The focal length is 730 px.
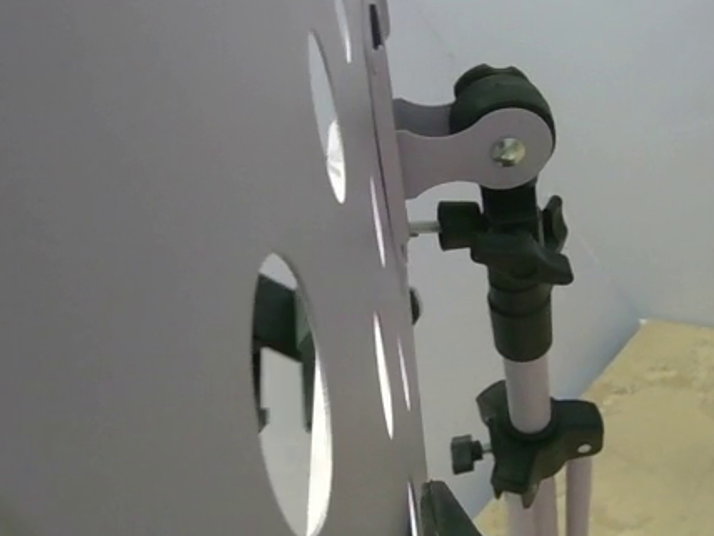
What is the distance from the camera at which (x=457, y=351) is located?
2.580 feet

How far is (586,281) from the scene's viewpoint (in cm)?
82.0

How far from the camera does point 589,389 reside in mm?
797

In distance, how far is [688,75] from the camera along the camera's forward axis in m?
0.57

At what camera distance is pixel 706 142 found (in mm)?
601

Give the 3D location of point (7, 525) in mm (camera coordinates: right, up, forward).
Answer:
(-18, -14, 40)

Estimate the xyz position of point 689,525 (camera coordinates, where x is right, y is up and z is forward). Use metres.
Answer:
(0.270, -0.209, 0.554)

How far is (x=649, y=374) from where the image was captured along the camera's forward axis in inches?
29.27

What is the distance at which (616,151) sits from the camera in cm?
70.2

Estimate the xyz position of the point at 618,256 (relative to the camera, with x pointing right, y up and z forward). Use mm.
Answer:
(301, 14, 805)

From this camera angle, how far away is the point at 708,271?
0.69 meters

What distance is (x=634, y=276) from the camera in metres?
0.80
